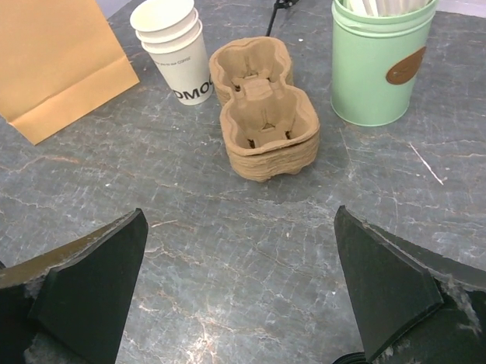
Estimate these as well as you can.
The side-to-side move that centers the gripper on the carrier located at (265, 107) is 2.9cm right.
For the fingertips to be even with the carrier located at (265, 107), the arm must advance 24.6cm.
